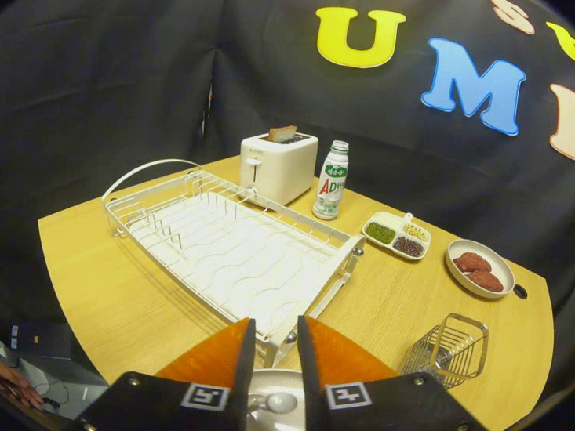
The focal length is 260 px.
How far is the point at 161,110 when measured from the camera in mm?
792

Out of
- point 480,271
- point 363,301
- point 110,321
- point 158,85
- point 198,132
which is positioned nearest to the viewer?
point 110,321

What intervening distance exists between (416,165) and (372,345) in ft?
2.127

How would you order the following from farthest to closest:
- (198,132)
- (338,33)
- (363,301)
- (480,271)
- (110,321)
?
(198,132) > (338,33) > (480,271) > (363,301) > (110,321)

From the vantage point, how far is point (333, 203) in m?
0.560

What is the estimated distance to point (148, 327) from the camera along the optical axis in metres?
0.272

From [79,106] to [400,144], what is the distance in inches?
40.52

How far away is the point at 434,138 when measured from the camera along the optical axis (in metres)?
0.657

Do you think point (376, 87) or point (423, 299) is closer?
point (423, 299)

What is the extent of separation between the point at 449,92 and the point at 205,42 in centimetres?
89.7

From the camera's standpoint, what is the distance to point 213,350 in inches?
3.93

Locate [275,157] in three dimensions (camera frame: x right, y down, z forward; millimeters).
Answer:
(-23, -134, 503)

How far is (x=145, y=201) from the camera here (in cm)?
54.5

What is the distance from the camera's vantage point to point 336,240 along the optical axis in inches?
19.36

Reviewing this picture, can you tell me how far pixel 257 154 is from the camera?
1.672 feet

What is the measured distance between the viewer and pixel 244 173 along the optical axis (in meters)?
0.539

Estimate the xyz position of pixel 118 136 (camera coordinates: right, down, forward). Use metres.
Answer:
(-0.579, -0.316, 0.710)

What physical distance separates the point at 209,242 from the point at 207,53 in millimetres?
891

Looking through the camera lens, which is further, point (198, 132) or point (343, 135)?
point (198, 132)

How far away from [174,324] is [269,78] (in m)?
0.908

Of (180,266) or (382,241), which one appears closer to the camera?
(180,266)

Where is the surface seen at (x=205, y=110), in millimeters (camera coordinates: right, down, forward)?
(-340, -512, 962)

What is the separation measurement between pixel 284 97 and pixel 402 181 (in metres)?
0.522
